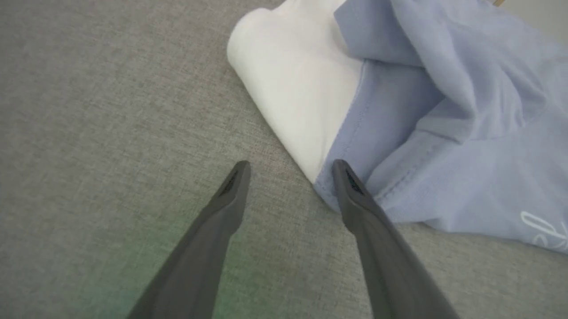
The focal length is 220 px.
depth to the white panel @ (293, 88) (cm):
11.5
lens-to-blue fabric @ (466, 155) distance (cm):
11.2
the spot at pixel (92, 104) depth (from camera) (cm):
10.0
Euclidean distance the blue fabric @ (466, 155) to the spot at pixel (410, 206) (cm):
4.5
distance from camera to the spot at pixel (341, 136) (cm):
11.7
